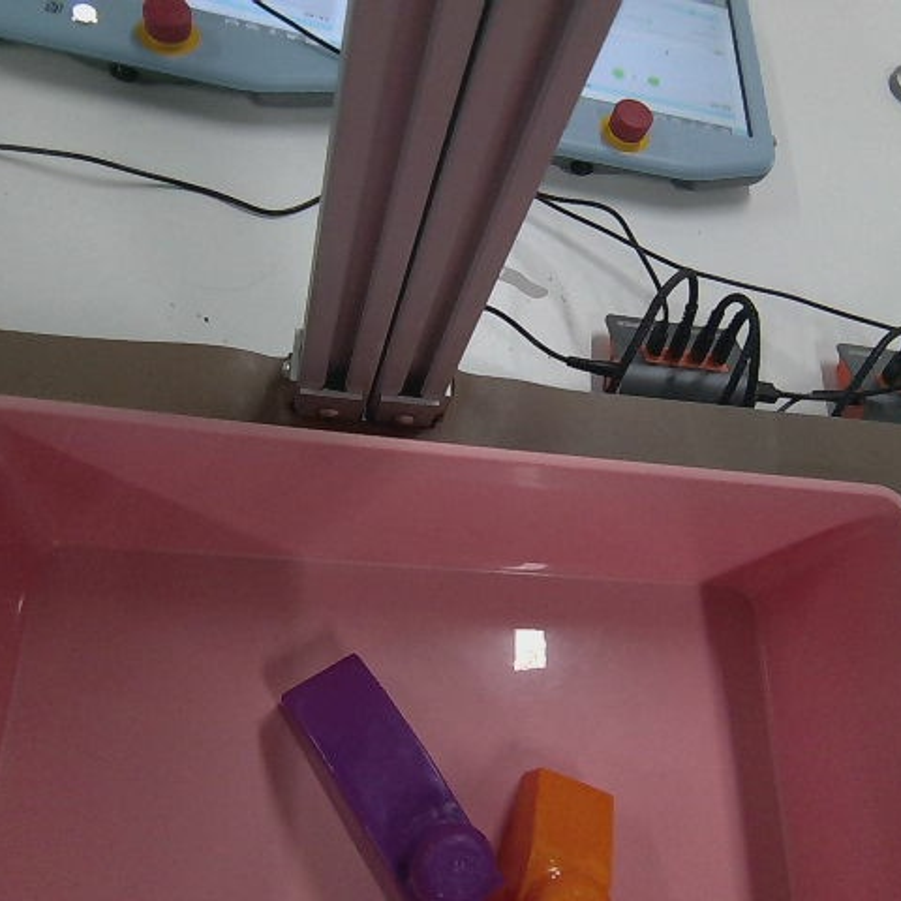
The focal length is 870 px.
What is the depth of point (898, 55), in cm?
82.2
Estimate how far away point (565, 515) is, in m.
0.325
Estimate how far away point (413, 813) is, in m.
0.287
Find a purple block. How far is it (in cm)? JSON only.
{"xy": [421, 845], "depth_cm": 27.0}
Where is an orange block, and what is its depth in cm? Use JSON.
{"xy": [554, 853], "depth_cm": 29.8}
